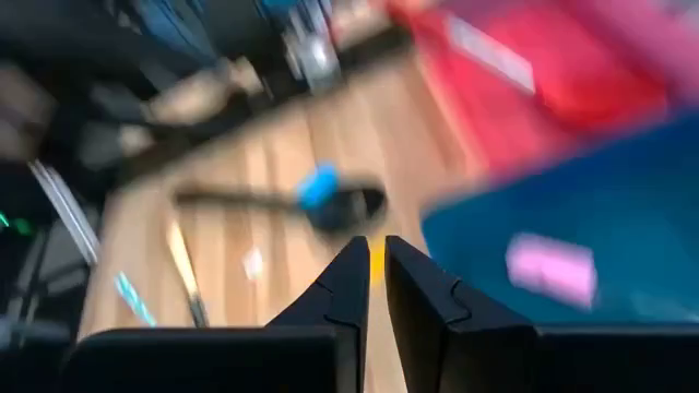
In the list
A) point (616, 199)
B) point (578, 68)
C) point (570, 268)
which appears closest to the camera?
point (570, 268)

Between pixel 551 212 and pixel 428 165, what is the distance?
0.127 meters

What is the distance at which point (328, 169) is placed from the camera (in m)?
0.436

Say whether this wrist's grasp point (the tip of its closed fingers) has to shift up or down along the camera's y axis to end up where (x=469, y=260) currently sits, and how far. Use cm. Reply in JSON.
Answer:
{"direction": "down", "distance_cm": 4.1}

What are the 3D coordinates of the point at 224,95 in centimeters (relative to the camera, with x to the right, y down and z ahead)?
(-20.2, -16.1, 58.0)

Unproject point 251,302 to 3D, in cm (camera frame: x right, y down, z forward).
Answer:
(-10.5, 11.9, 38.9)

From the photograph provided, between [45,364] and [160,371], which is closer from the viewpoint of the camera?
[160,371]

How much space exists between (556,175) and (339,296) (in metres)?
0.284

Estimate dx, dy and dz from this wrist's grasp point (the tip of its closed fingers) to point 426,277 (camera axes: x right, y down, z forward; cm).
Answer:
(0.7, 0.0, -3.2)

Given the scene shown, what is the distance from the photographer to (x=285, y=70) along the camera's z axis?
0.501 metres

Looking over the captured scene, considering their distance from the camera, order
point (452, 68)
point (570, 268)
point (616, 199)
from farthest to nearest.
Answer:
point (452, 68) > point (616, 199) > point (570, 268)

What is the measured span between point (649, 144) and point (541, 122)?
3.71 inches

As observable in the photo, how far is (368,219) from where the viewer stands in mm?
369

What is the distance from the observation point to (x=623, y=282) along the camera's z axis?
26.6 centimetres

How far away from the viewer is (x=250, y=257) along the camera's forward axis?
42.0 centimetres

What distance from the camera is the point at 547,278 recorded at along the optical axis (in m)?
0.278

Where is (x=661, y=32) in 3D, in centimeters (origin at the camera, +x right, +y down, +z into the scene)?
(27.6, -14.3, 31.0)

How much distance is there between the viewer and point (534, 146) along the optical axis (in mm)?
346

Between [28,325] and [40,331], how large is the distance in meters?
0.034

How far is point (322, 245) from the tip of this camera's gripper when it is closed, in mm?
284

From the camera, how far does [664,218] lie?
275mm

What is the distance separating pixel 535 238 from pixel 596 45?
23.2 centimetres

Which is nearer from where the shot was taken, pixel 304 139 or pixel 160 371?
pixel 160 371

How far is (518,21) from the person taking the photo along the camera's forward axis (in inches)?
16.99

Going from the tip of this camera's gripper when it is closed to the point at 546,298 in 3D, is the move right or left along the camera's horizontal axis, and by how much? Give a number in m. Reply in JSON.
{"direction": "right", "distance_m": 0.148}

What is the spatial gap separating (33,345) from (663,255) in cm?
73.2

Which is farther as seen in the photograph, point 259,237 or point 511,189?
point 259,237
